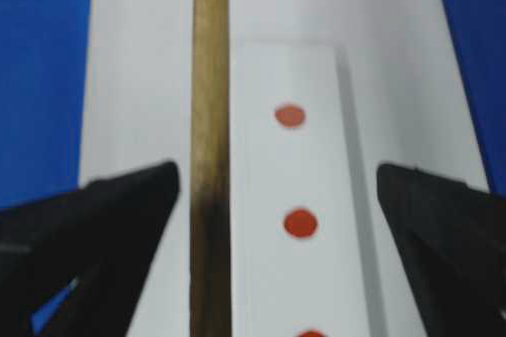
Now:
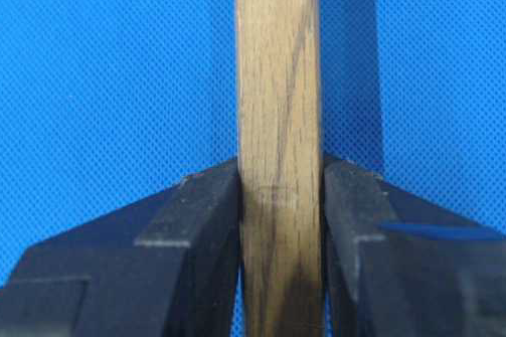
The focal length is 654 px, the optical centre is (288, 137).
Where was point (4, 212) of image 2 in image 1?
out of view
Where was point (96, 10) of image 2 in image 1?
out of view
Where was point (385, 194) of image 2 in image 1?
on the gripper
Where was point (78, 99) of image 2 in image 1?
out of view
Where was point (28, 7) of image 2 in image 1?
out of view
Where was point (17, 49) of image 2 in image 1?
out of view
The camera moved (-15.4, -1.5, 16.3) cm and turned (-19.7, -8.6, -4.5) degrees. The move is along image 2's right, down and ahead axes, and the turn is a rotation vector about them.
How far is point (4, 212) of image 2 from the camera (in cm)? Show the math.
Same point in image 1: out of view, so can't triangulate
Depth by eye: about 16.0 cm
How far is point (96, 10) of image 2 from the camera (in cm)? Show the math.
Same point in image 1: out of view, so can't triangulate
Depth by eye: about 16.7 cm
